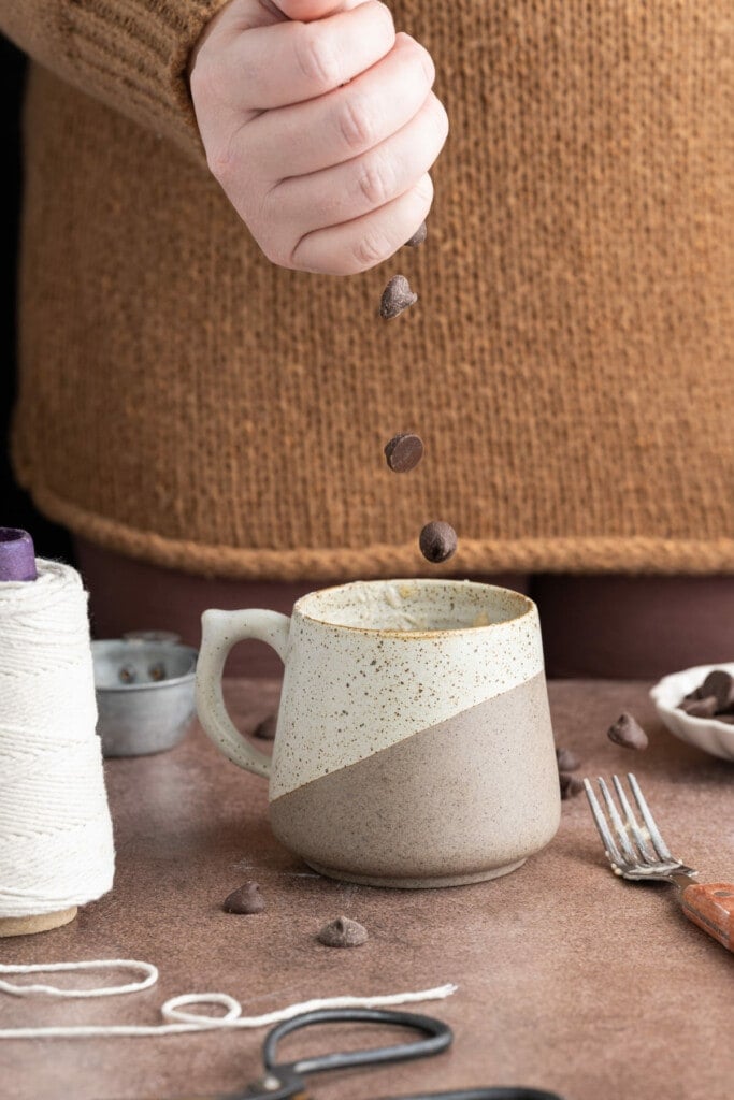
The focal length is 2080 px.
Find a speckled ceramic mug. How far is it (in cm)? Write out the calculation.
Location: (399, 728)
Endpoints: (203, 623), (557, 814)
Apparent size = sqrt((557 - 203)^2 + (814 - 623)^2) = 402 px
Real size ≈ 12.9 cm
Depth = focal length * real size / apparent size = 2080 * 12.9 / 402 = 66.7 cm
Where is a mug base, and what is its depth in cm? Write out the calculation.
Location: (415, 881)
Endpoints: (314, 870), (520, 866)
Apparent size = sqrt((520 - 314)^2 + (870 - 866)^2) = 206 px
Real size ≈ 6.8 cm
Depth = focal length * real size / apparent size = 2080 * 6.8 / 206 = 68.7 cm
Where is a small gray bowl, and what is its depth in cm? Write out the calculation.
Location: (143, 694)
Endpoints: (138, 754), (147, 640)
Apparent size = sqrt((147 - 138)^2 + (754 - 640)^2) = 114 px
Real size ≈ 4.5 cm
Depth = focal length * real size / apparent size = 2080 * 4.5 / 114 = 82.1 cm
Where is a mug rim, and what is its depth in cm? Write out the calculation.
Location: (423, 583)
Endpoints: (293, 607), (534, 605)
Apparent size = sqrt((534 - 293)^2 + (607 - 605)^2) = 241 px
Real size ≈ 8.2 cm
Depth = focal length * real size / apparent size = 2080 * 8.2 / 241 = 70.8 cm
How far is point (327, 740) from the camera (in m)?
0.670
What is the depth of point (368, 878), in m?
0.681
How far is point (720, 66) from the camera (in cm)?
92.1
